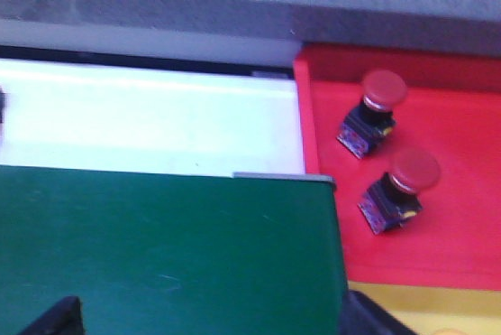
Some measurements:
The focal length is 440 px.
Ignoring the half of the frame that the part of the red tray located at [456, 245] is missing from, which half remains to look at, right or left? right
On a centred gripper, which side is a bumper pad against the yellow tray located at [415, 316] least needed, right or left? left
